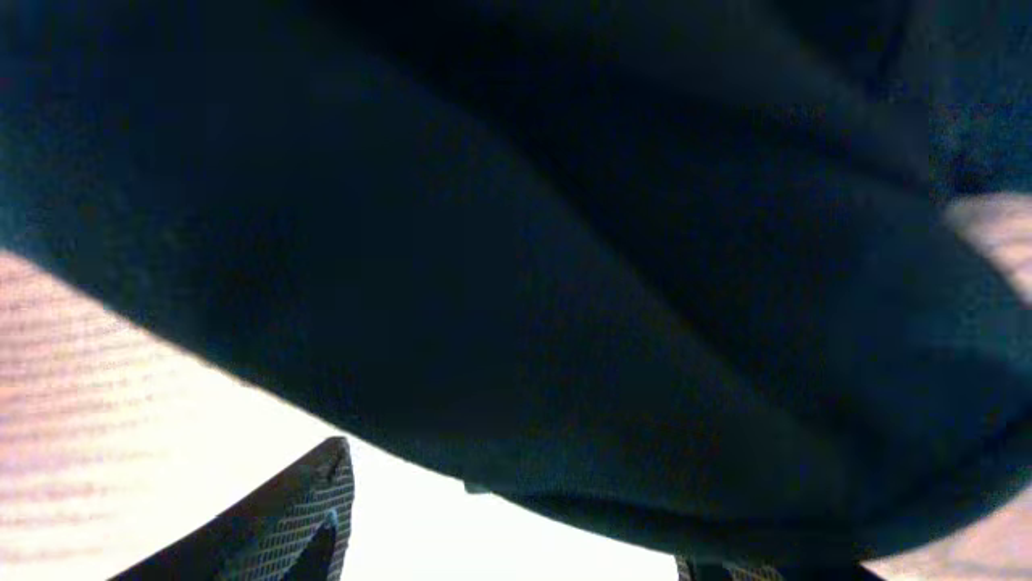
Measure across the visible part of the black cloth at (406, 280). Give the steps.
Real span ~ 15.6 cm
Opposite edges: (70, 280), (1005, 280)
Apparent span = 1005 - 70 = 935 px
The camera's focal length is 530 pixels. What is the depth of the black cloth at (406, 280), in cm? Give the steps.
Distance = focal length * real span / apparent span = 530 * 15.6 / 935 = 8.8 cm
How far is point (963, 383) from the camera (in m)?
0.092
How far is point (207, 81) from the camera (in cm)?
7.4
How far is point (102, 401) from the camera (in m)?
0.104
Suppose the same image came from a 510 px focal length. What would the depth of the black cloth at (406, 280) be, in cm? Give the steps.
Distance = focal length * real span / apparent span = 510 * 15.6 / 935 = 8.5 cm
